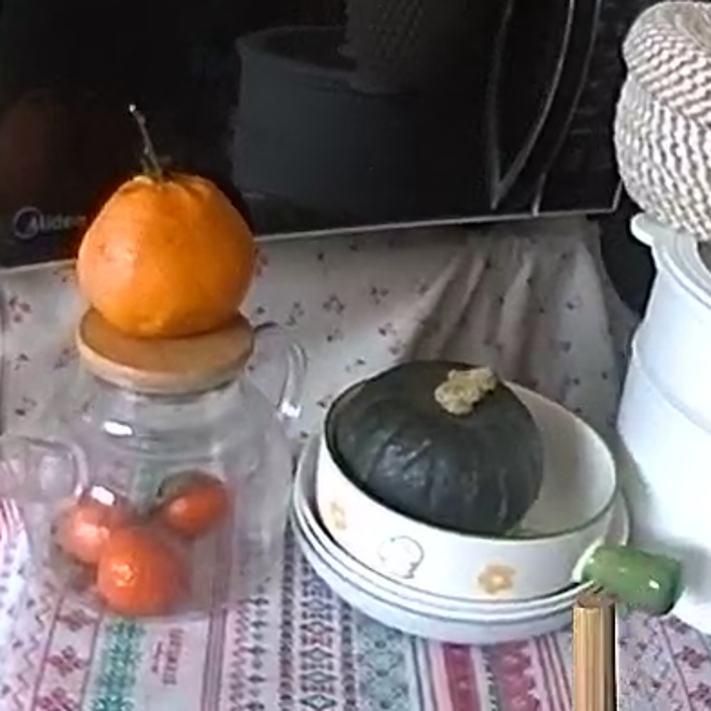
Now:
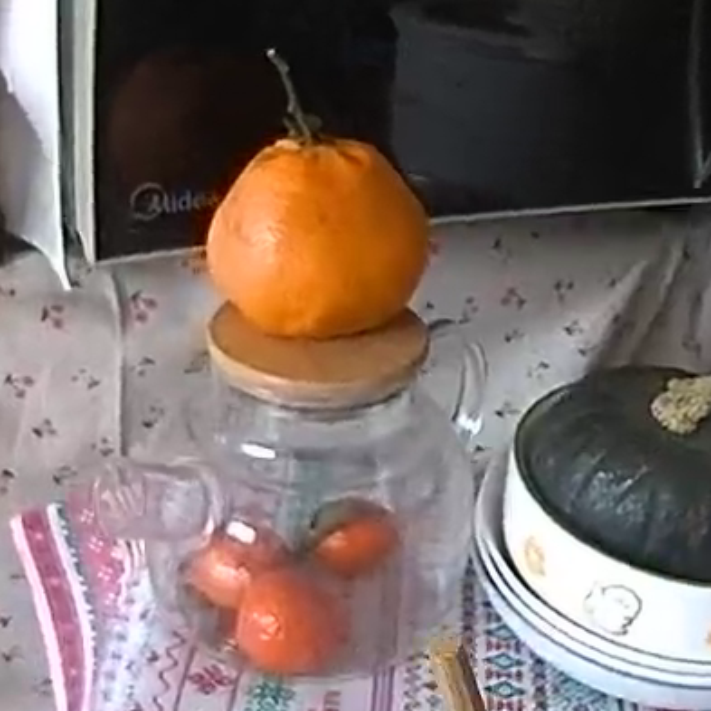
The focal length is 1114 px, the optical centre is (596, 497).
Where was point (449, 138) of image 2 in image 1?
[283, 160]
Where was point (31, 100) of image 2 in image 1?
out of view
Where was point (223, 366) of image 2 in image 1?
[88, 359]
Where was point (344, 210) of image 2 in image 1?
[187, 234]
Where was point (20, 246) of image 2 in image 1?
out of view
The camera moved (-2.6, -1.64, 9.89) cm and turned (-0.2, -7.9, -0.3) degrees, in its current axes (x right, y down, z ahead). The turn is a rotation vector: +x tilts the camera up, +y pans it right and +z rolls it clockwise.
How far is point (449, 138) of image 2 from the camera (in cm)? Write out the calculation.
Same point in image 1: (283, 160)
Lens distortion: too large to triangulate
Depth by eye ≈ 52.2 cm
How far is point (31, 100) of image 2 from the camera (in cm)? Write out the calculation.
Same point in image 1: out of view, so can't triangulate
Depth by eye ≈ 42.5 cm
